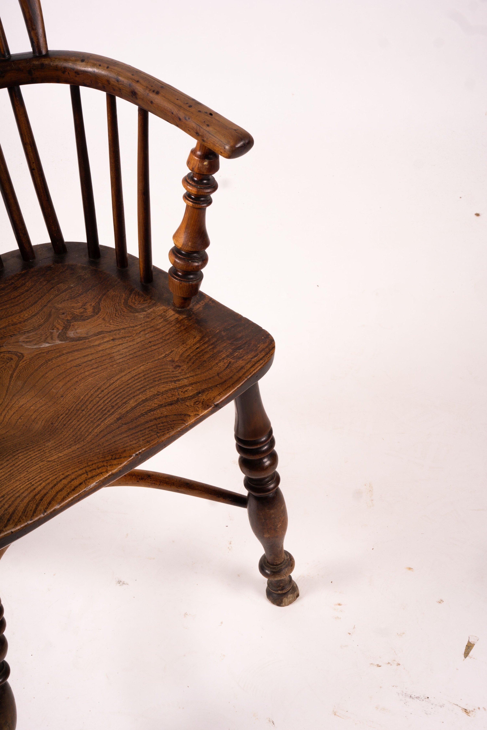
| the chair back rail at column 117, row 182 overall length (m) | 0.24 |
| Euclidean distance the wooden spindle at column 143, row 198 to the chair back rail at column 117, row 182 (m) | 0.07 |
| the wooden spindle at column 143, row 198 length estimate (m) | 0.23 |
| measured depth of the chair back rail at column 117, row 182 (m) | 1.41 |
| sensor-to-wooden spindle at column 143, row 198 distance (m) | 1.37 |
